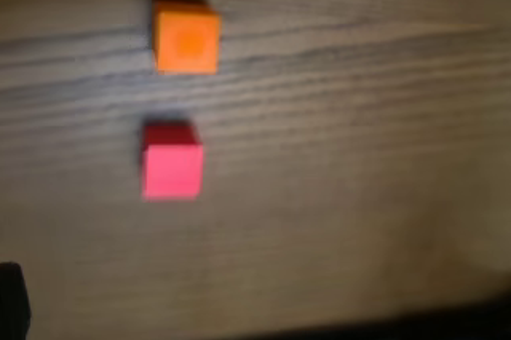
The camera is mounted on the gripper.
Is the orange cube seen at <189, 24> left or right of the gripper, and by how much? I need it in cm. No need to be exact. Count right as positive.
-4
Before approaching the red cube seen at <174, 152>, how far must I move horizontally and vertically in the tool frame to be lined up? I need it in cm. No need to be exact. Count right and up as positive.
[-5, -5]
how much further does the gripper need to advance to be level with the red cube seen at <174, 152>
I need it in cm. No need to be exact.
13
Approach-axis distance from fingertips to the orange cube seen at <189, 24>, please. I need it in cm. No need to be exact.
14
